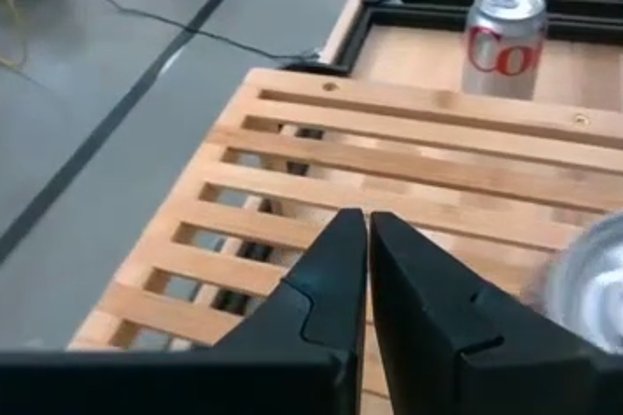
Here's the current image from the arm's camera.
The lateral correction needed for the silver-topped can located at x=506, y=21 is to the right.
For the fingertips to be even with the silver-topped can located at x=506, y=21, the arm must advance 14.5 inches.
